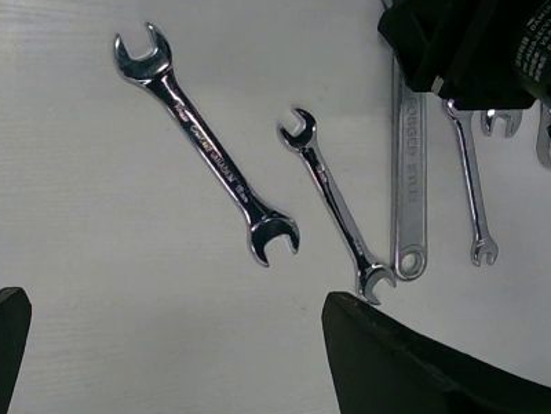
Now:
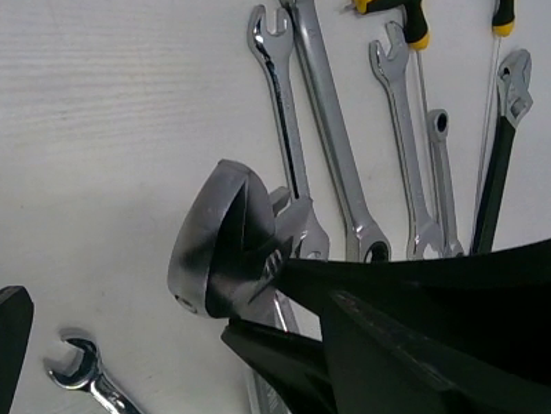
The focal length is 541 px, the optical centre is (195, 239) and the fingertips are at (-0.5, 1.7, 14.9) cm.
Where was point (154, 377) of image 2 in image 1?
[350, 171]
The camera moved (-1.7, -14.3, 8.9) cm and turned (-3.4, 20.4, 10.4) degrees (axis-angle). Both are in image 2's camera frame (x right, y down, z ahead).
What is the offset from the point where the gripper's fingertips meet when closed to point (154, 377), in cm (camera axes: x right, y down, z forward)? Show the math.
Same point in image 1: (350, 171)
Lens distortion: small
Corrected for the turn = (350, 171) rotated by (3.4, -20.4, -10.4) degrees = (137, 132)
Shift in y = 132 - 377 = -245 px
Pixels from centre = 132 - 239 = -107 px
Depth = (focal length * move down - pixels from centre * move ahead) / shift = (541 * (-14.3) - (-107) * 8.9) / (-245) = (-7736.3 - (-952.3)) / (-245) = -6784 / (-245) = 27.7 cm
Right of the camera = (x - centre x) * depth / focal length = (154 - 195) * 27.7 / 541 = -2.1 cm
Down from the camera = (y - centre y) * depth / focal length = (377 - 239) * 27.7 / 541 = 7.1 cm
From the fingertips = (right, down, depth) - fingertips = (-2.1, 7.1, 27.7) - (-0.5, 1.7, 14.9) = (-1.6, 5.4, 12.8) cm
Between the fingers? no
